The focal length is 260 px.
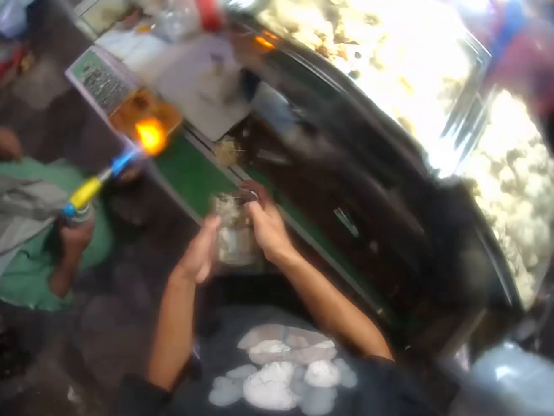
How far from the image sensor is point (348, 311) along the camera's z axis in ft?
1.312

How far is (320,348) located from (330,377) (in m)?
0.058

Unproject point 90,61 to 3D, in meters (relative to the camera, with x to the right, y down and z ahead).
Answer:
(-0.646, -0.543, 0.635)

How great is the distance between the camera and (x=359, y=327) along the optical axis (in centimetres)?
38.7

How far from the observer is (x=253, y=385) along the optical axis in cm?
25.6

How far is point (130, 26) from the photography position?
0.663 m

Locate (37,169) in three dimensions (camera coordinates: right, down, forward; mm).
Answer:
(-680, -122, 496)

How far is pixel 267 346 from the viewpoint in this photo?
1.185 feet

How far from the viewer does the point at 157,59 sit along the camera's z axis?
2.092 feet

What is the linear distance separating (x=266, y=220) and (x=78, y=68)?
887mm

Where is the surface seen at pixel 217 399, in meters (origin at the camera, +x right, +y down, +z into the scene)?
(-0.061, 0.213, 0.224)

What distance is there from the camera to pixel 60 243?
0.476m

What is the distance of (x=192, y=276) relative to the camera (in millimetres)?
431

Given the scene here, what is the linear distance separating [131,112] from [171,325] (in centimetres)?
58.5

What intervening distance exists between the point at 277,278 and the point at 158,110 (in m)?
0.519

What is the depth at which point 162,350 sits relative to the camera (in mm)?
366

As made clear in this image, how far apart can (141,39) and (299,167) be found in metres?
0.699
